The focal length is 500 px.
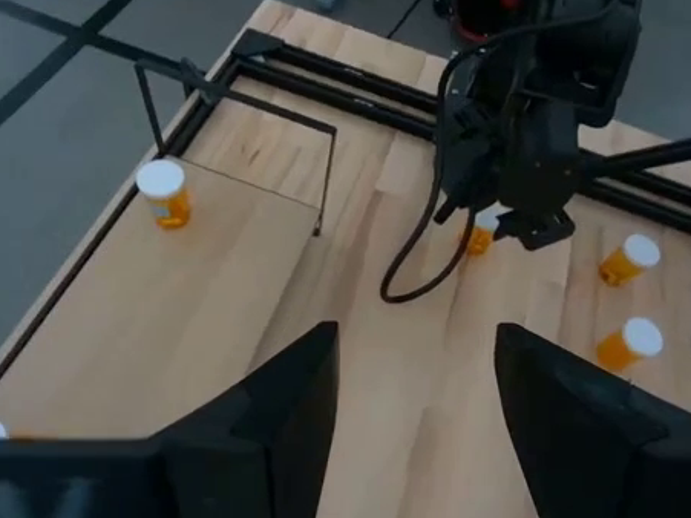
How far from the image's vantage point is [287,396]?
7.1cm

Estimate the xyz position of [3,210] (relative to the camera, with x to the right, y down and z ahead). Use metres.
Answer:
(-1.010, -0.143, 1.536)

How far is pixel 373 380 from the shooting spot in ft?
1.764

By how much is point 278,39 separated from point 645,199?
59.6cm

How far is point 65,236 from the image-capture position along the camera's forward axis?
1.515 m

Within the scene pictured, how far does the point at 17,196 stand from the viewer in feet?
5.128

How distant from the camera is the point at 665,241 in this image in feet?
2.226

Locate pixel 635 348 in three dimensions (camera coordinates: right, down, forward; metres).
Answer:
(0.317, 0.098, 0.518)

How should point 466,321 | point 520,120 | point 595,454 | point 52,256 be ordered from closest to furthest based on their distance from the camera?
point 595,454
point 520,120
point 466,321
point 52,256

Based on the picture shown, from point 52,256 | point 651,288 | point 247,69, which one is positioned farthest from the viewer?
point 52,256

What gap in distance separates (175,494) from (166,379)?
1.545 feet

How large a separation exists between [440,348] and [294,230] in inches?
8.41

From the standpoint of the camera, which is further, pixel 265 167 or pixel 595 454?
pixel 265 167

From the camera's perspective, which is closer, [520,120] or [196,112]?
[520,120]

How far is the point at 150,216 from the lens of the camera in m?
0.555

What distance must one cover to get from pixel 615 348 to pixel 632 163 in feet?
0.826

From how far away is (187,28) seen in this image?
2.002 meters

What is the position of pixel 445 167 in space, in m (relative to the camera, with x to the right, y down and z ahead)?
(0.098, -0.089, 0.480)

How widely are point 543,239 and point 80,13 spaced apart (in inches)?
84.32

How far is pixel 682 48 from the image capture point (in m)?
2.355

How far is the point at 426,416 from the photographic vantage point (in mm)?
525

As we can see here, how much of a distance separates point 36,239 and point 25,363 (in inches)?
47.65

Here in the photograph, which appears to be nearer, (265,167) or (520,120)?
(520,120)
